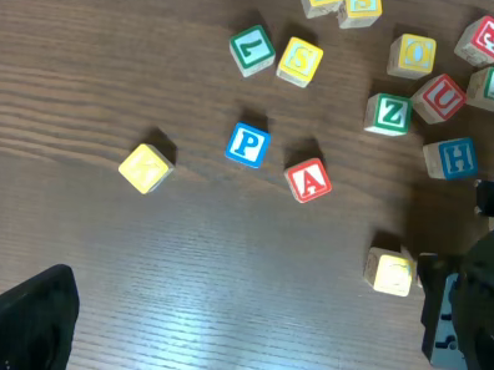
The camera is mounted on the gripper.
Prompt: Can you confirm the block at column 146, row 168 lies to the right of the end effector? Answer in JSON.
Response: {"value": false}

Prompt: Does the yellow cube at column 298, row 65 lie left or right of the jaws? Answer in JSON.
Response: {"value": "right"}

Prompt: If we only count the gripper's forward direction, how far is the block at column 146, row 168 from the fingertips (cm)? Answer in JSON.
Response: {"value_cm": 21.7}

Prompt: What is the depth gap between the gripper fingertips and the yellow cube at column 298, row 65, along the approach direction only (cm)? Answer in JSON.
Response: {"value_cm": 26.4}

